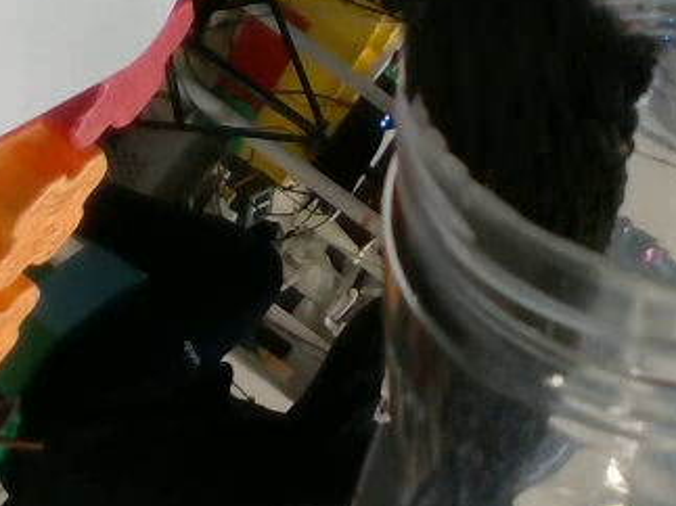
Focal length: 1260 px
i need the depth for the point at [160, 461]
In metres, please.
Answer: 1.602 m
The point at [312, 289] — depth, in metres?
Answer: 3.615 m
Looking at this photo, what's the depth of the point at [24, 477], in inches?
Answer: 63.2 in
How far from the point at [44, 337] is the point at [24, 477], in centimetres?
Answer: 18.4 cm
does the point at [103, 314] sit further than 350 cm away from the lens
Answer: no
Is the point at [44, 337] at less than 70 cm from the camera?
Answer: no
